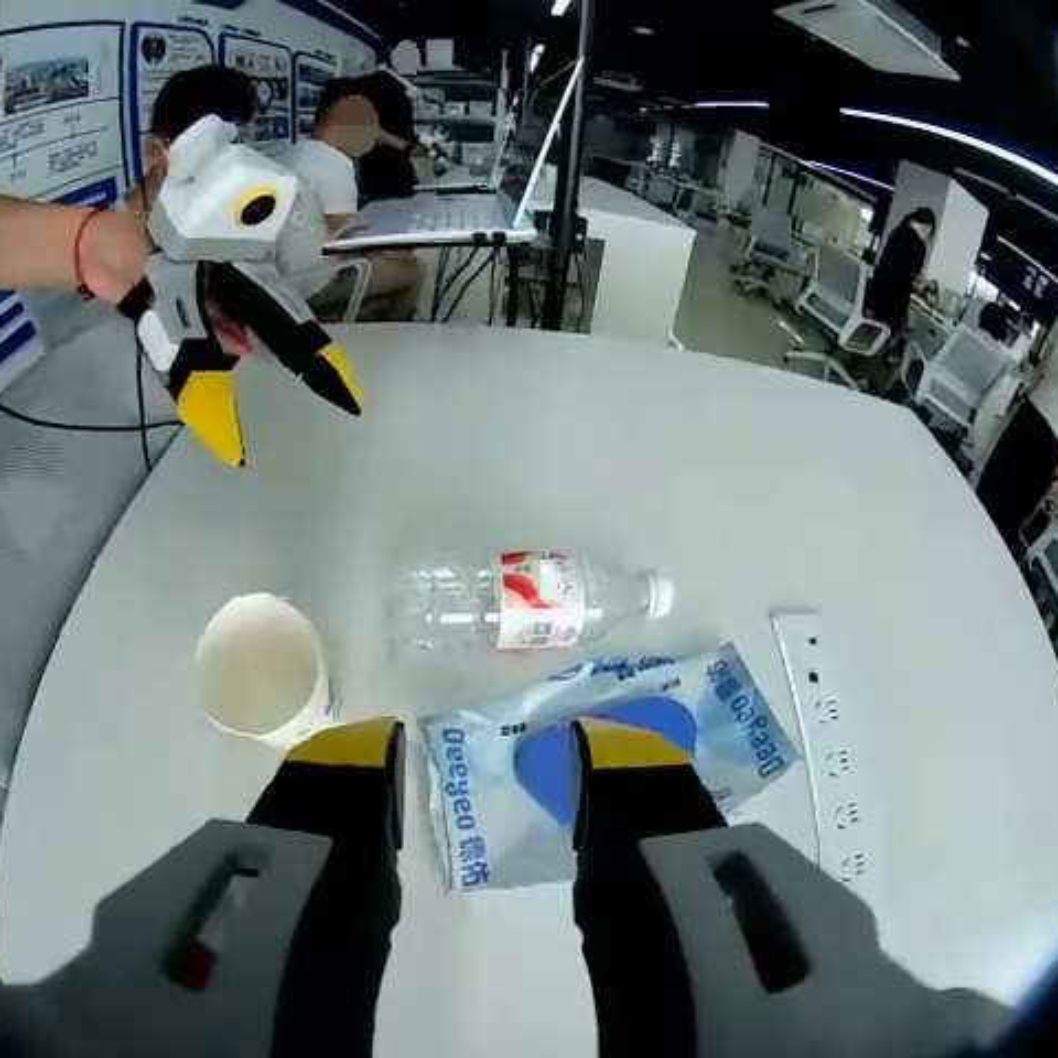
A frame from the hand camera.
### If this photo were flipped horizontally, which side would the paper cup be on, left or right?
Right.

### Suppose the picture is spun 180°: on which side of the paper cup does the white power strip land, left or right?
Left.

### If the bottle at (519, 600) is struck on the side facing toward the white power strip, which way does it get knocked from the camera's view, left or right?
Left.

